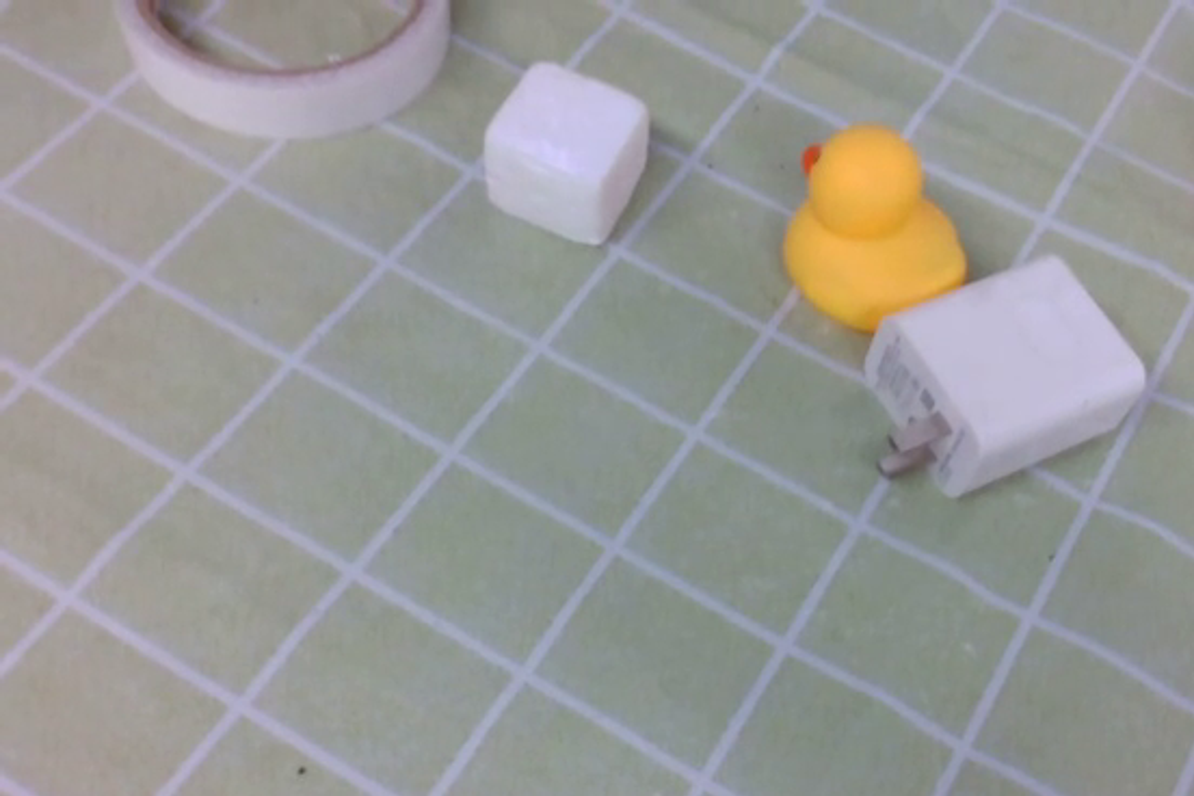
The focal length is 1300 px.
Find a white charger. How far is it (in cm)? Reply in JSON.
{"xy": [1002, 373], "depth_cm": 33.8}
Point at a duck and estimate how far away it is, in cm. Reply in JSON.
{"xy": [872, 249], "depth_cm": 36.0}
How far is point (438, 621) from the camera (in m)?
0.320
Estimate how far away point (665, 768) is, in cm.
30.9
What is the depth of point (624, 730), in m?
0.312
